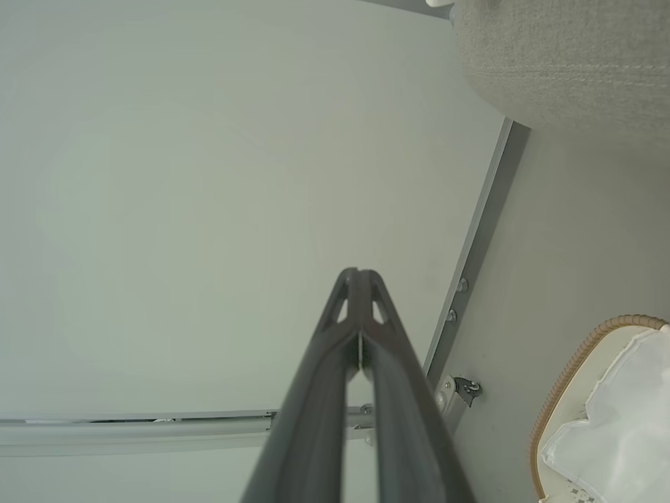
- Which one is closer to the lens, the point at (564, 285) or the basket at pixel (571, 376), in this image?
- the basket at pixel (571, 376)
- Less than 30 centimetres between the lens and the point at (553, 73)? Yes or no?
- yes
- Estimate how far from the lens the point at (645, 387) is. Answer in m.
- 0.344 metres
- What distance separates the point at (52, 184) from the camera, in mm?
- 631 millimetres
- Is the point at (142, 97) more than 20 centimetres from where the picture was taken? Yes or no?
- yes
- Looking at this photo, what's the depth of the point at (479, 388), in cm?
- 80.8 centimetres
